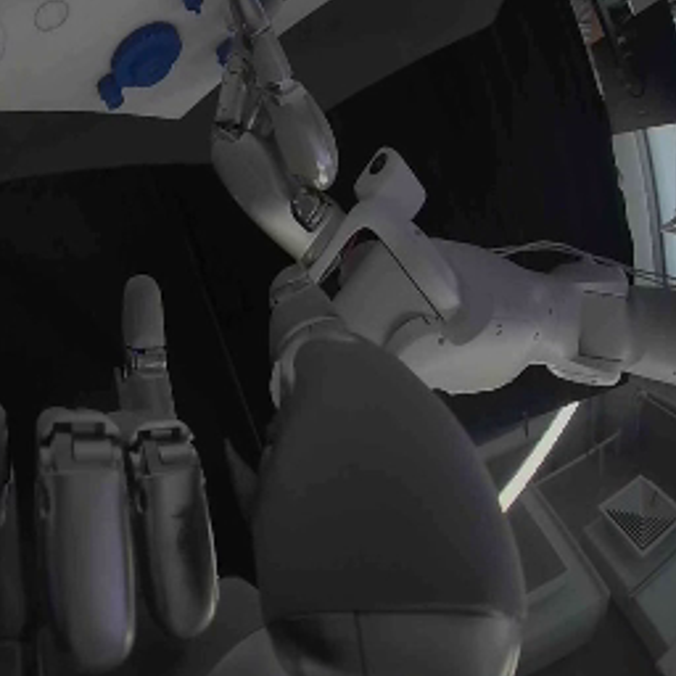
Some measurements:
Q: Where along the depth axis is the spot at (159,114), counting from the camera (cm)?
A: 35.1 centimetres.
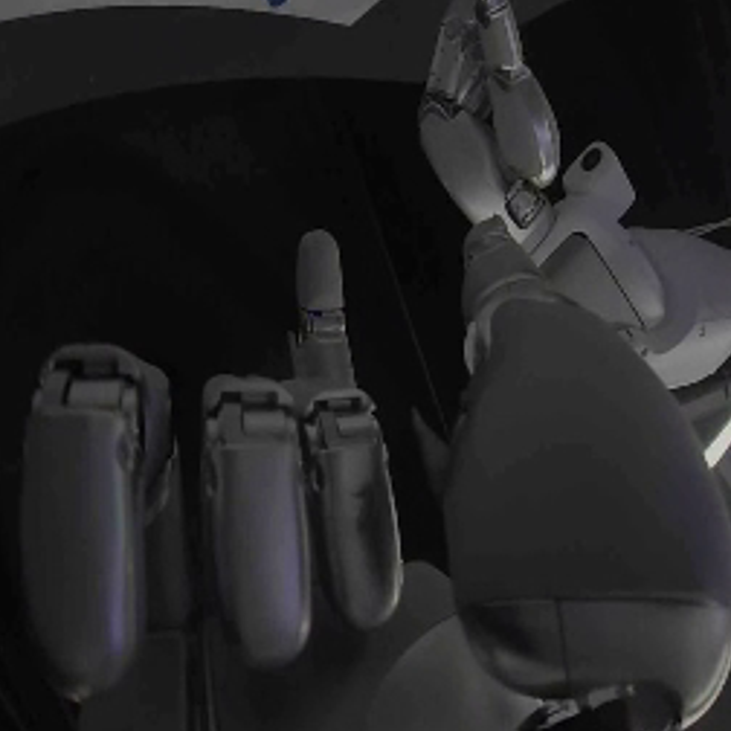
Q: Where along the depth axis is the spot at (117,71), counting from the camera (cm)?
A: 25.1 centimetres.
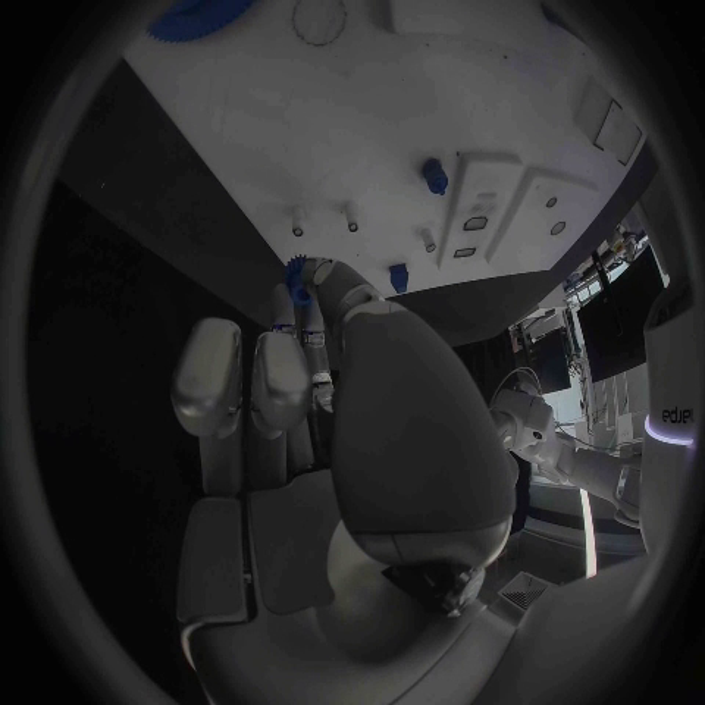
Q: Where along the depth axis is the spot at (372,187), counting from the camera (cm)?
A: 12.1 centimetres.
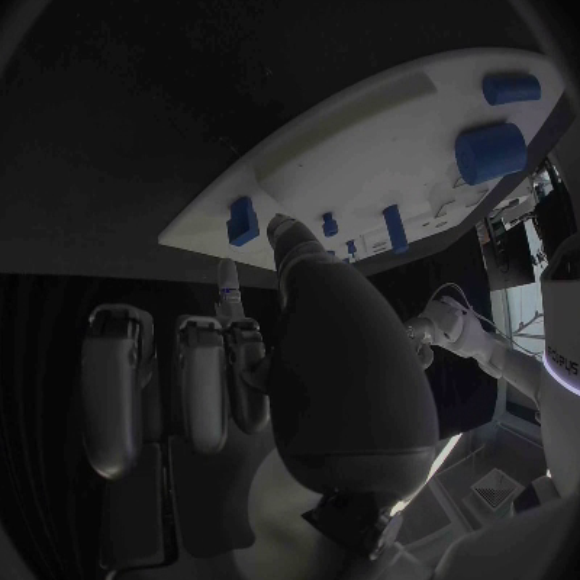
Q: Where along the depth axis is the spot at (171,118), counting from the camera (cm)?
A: 7.0 centimetres.
